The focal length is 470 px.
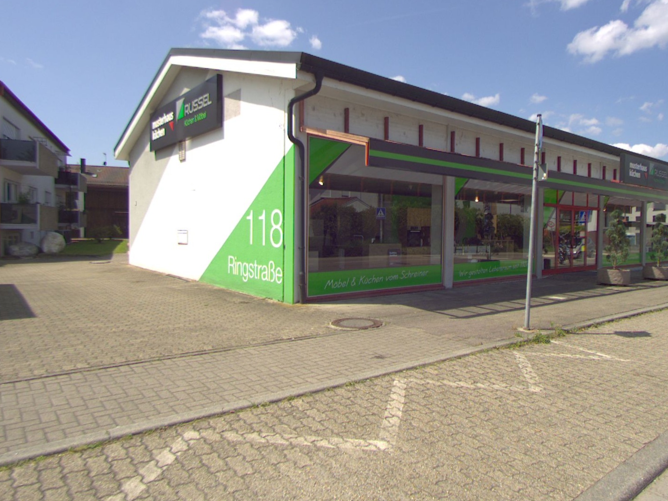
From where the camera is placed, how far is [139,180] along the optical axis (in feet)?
56.2

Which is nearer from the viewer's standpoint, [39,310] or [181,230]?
[39,310]

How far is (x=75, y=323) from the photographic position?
22.2 ft

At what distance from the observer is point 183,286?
11650 mm

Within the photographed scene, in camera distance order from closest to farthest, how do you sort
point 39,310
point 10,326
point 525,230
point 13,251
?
1. point 10,326
2. point 39,310
3. point 525,230
4. point 13,251

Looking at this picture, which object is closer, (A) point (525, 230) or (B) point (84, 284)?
(B) point (84, 284)

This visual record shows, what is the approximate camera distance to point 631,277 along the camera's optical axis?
1448cm

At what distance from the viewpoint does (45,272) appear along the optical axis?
15157 mm

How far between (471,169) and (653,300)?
190 inches

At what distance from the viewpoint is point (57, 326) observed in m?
6.48

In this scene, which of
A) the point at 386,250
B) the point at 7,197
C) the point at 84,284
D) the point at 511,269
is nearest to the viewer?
the point at 386,250

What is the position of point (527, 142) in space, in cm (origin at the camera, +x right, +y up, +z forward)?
(585, 313, 1375)

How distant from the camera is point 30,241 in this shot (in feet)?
93.0

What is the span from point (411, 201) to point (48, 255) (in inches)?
700

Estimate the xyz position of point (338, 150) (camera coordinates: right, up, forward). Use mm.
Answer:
(105, 1963, 9506)

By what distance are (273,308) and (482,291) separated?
5.14 metres

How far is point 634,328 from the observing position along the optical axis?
708 centimetres

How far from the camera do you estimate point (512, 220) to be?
73.5 feet

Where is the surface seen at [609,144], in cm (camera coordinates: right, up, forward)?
(938, 346, 1538)

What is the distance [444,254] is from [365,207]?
21.3 feet

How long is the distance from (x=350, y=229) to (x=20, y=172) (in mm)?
18724

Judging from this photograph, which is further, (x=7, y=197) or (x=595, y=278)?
(x=7, y=197)

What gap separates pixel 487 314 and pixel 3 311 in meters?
7.80
